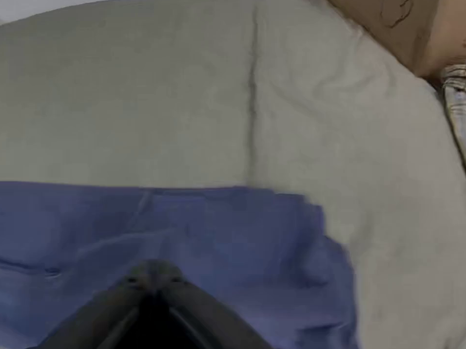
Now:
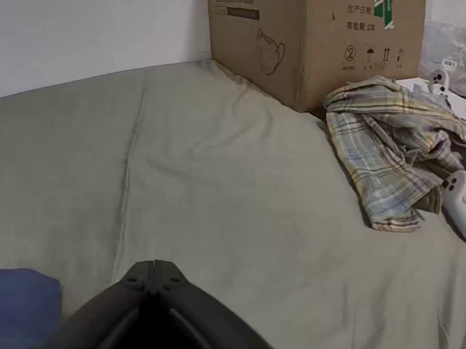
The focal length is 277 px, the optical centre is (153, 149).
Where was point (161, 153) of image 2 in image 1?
[287, 84]
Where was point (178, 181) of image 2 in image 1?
[310, 119]
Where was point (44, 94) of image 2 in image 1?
[139, 3]
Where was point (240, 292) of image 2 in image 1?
[373, 257]
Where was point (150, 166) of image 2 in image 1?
[278, 96]
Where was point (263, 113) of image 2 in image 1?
[383, 67]
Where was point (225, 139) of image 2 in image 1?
[352, 85]
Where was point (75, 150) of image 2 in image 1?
[189, 65]
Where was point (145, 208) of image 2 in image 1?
[278, 143]
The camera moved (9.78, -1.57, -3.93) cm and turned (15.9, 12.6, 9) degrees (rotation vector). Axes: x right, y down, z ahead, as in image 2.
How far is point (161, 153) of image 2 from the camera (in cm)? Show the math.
In image 1: (287, 84)
Lens distortion: too large to triangulate
Estimated depth ≈ 49.8 cm
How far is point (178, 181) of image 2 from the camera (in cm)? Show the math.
In image 1: (310, 119)
Lens distortion: too large to triangulate
Estimated depth ≈ 42.5 cm
